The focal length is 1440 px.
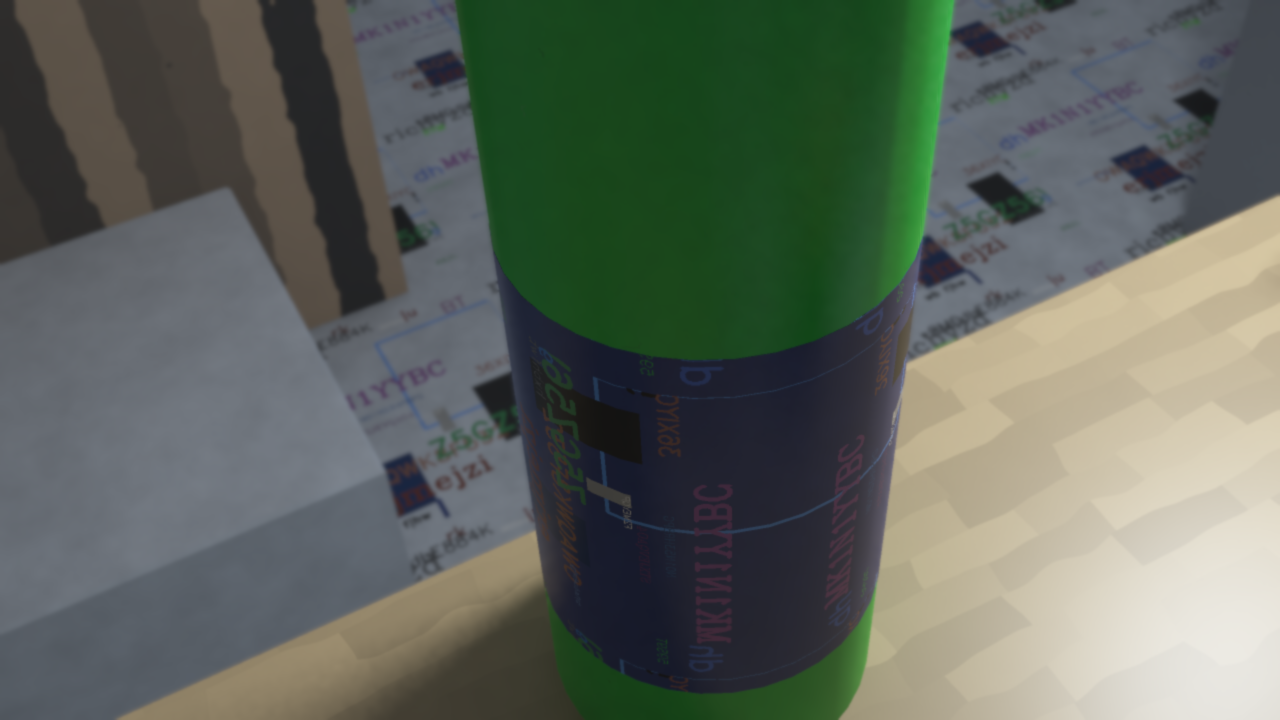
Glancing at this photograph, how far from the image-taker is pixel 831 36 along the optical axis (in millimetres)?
216

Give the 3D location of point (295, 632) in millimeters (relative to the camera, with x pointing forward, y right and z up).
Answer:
(1397, -335, -265)

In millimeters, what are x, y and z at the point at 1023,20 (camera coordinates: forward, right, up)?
(2217, 592, 524)

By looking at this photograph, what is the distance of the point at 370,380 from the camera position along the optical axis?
174.0 cm

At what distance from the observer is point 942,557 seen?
1.368ft

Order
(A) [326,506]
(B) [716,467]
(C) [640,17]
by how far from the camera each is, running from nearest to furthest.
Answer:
1. (C) [640,17]
2. (B) [716,467]
3. (A) [326,506]

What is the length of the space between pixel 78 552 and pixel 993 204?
1227mm

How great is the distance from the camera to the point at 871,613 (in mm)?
372

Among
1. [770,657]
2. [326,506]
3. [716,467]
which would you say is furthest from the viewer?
[326,506]

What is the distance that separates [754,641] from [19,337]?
1.303 metres

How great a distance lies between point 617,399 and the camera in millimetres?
274

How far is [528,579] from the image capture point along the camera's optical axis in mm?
418

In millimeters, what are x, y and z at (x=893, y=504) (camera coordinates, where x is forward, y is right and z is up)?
(431, 76, -43)

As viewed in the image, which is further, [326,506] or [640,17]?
[326,506]

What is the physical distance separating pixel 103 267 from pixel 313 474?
0.399 meters

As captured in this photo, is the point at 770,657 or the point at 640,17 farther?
the point at 770,657

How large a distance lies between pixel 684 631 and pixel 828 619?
3.6cm

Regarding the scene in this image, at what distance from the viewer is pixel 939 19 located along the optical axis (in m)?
0.236

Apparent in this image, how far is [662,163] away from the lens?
0.230 meters

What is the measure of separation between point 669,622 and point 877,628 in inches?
3.90

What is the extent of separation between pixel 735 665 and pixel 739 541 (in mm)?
48

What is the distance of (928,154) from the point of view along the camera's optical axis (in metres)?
0.259
